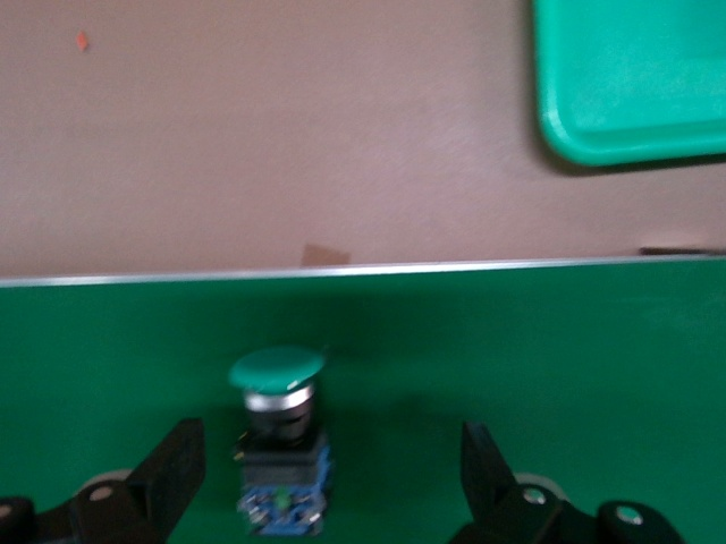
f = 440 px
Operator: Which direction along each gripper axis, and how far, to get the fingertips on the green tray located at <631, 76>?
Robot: Right: 164 mm, then up: 162 mm, then forward: 103 mm
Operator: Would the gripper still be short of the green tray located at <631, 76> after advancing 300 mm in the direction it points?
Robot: No
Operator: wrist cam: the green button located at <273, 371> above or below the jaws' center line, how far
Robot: Up: 14 mm
